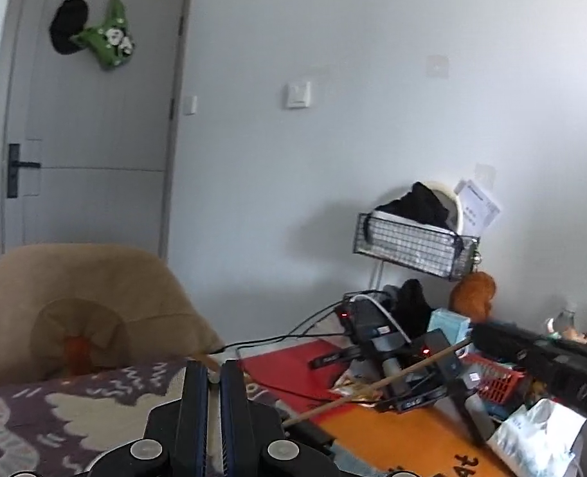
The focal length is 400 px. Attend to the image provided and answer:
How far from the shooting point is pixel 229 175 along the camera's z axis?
1.507 metres

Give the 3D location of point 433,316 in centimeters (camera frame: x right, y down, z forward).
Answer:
(26.5, 13.8, 69.7)

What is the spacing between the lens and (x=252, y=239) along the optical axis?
4.656 feet

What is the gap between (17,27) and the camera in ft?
3.849

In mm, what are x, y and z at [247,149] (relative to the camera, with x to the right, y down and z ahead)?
(-160, -327, 1425)

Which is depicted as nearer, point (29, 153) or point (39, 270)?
point (39, 270)

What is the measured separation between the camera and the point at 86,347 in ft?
2.300

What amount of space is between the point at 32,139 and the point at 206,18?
95.0 centimetres

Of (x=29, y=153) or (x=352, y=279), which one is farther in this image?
(x=29, y=153)

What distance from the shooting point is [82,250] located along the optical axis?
2.454 ft

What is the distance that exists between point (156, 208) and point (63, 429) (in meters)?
1.535

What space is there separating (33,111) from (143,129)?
0.527 m

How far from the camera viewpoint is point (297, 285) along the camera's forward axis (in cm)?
126.1

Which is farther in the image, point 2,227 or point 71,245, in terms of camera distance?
point 2,227

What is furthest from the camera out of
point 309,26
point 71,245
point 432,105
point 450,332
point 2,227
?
point 2,227

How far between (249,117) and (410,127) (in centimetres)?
67.0

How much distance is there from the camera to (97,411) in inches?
18.33

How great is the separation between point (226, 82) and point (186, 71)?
0.369m

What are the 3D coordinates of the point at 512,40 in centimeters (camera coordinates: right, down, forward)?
(52.6, -45.2, 72.7)

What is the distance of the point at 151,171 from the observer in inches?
70.07

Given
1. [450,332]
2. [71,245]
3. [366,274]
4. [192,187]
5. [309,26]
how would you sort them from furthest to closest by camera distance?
[192,187] → [309,26] → [366,274] → [71,245] → [450,332]

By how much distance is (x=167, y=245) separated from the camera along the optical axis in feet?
6.218

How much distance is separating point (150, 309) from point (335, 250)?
0.580 meters
